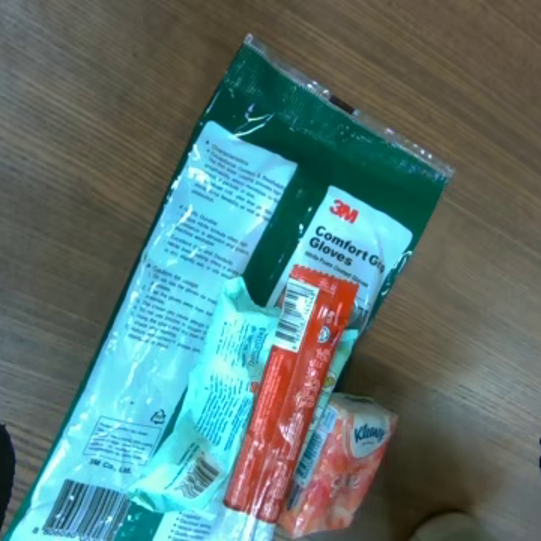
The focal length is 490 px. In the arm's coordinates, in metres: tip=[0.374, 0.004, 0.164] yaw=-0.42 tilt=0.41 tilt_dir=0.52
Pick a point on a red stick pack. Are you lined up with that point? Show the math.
Red stick pack: pixel (319, 293)
Where the gripper would land: (206, 299)
Error right in the picture ≈ 0.050 m
Error up in the picture ≈ 0.007 m
Picture right, in the arm's axes = (cos(yaw), sin(yaw)) = (cos(-0.42), sin(-0.42)) = (0.913, -0.408)
Picture up, in the arm's axes = (-sin(yaw), cos(yaw)) = (0.408, 0.913)
Move = error right × picture right + error up × picture up = 0.050 × (0.913, -0.408) + 0.007 × (0.408, 0.913) = (0.049, -0.014) m
Goal = tip + move = (0.374, 0.004) + (0.049, -0.014) = (0.423, -0.010) m
Distance to move = √(0.049² + (-0.014)²) = 0.051 m
Lined up (within 0.02 m)? 0.051 ≥ 0.02, so no
